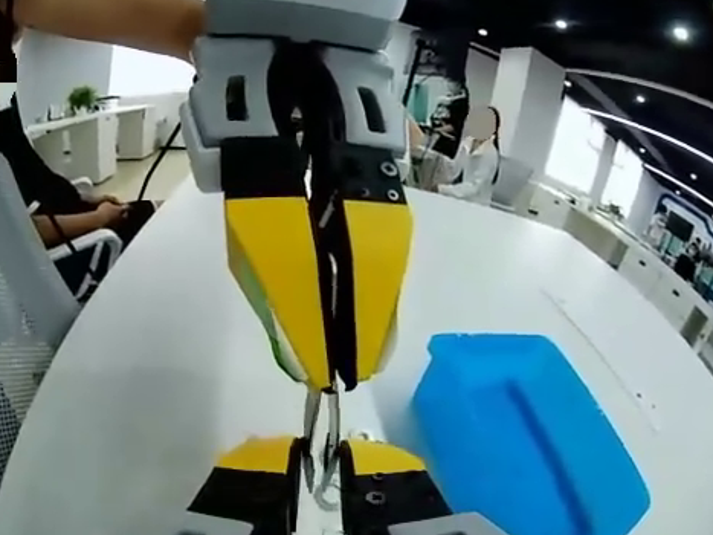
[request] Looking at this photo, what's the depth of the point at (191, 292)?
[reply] I'd say 25.3cm.
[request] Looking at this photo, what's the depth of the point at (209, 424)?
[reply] I'd say 15.4cm.
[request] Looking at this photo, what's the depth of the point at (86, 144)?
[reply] I'd say 216.2cm.
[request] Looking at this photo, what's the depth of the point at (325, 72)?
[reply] I'd say 10.6cm.
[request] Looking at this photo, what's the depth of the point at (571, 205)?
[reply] I'd say 254.6cm.
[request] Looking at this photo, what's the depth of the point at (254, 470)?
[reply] I'd say 7.3cm.
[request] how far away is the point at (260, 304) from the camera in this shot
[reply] Roughly 7.5cm from the viewpoint.
